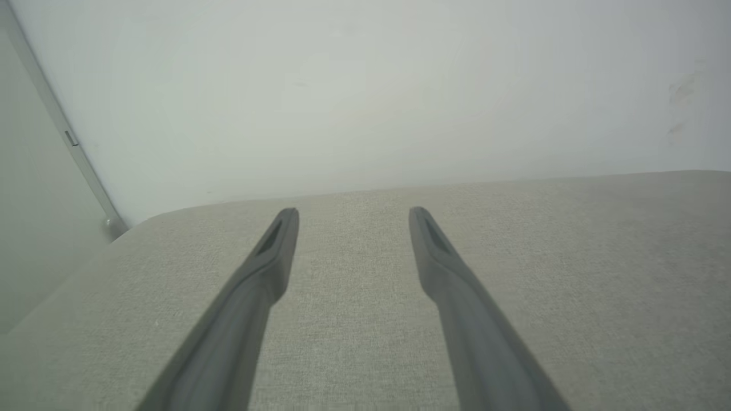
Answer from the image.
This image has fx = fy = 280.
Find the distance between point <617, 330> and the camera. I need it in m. approx. 0.210 m
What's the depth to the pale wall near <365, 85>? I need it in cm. approx. 58.7 cm
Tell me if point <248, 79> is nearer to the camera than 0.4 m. no
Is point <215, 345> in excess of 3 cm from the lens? yes
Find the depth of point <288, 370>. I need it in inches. approx. 8.2 in
